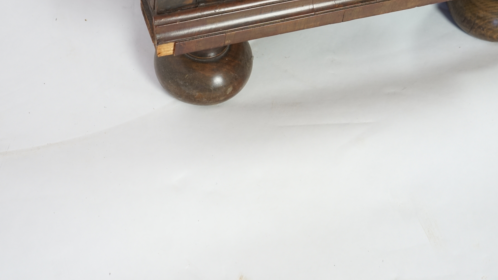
camera range to the bun foot at x=206, y=73 = 5 feet
the spot at x=356, y=170 distance from viewpoint = 4 feet
the spot at x=71, y=63 distance from viewpoint = 5 feet
